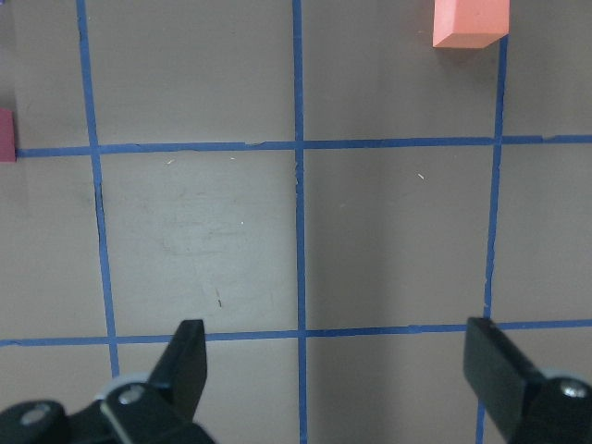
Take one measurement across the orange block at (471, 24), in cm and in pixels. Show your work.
Actual size: about 8.0 cm
Opposite edges: (434, 24), (509, 24)
Size in pixels = 509 - 434 = 75 px
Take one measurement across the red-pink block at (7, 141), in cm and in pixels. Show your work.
Actual size: about 5.9 cm
Opposite edges: (7, 109), (7, 161)
Size in pixels = 161 - 109 = 52 px
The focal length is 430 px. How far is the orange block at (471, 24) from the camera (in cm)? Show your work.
Distance = focal length * actual size / size in pixels = 430 * 8.0 / 75 = 45.9 cm
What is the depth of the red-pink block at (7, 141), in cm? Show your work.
Distance = focal length * actual size / size in pixels = 430 * 5.9 / 52 = 48.8 cm
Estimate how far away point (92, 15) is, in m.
0.48
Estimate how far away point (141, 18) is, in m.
0.49
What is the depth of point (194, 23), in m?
0.49
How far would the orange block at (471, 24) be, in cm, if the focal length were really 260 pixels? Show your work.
Distance = focal length * actual size / size in pixels = 260 * 8.0 / 75 = 27.7 cm
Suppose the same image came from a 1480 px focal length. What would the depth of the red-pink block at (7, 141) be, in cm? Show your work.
Distance = focal length * actual size / size in pixels = 1480 * 5.9 / 52 = 167.9 cm
